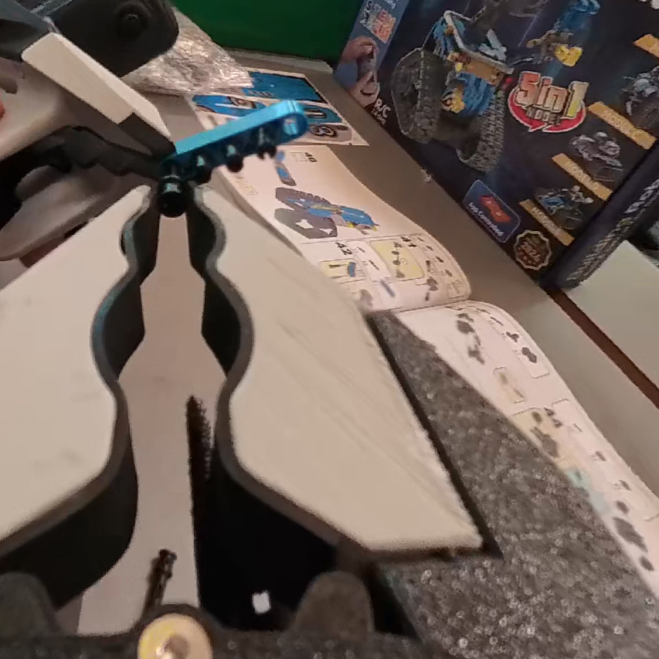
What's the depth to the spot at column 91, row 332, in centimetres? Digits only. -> 8.6
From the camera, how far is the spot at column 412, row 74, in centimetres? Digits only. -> 57.9
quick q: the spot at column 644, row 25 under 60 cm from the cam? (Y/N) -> Y.
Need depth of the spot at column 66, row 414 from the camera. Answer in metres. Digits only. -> 0.074
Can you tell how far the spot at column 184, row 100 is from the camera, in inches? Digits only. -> 19.6
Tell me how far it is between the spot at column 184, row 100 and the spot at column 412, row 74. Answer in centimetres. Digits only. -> 21.5
